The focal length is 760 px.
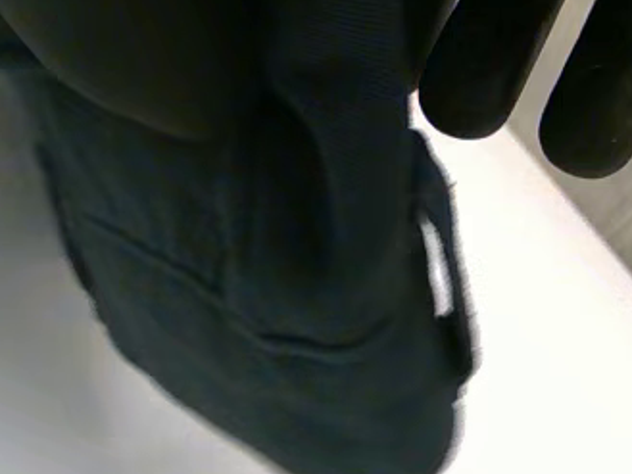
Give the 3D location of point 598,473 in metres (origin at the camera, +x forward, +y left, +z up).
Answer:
(0.504, -0.186, -0.155)

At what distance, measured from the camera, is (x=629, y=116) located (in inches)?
4.72

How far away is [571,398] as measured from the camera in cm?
53.9

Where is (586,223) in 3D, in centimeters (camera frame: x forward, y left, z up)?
(71.3, -25.9, 1.3)

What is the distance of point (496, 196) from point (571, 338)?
0.489ft

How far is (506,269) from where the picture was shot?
1.988 feet

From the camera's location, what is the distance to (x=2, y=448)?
369mm

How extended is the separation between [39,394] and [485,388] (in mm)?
278

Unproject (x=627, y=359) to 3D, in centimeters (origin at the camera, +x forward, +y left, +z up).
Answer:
(59.4, -24.5, -9.6)

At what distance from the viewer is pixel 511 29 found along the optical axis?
134mm

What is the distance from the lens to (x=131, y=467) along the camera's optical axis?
38.8 centimetres

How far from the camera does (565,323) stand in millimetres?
591

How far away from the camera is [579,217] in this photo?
2.320 feet

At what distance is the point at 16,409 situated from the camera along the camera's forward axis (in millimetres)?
382
